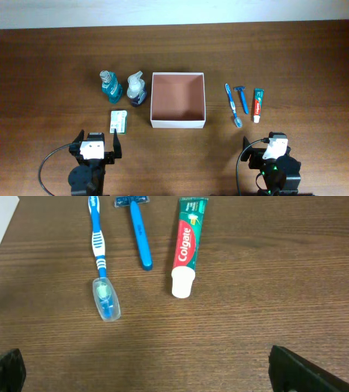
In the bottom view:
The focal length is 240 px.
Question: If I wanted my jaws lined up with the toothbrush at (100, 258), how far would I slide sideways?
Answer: Left by 0.041 m.

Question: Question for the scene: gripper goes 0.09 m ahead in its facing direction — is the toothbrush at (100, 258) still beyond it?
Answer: Yes.

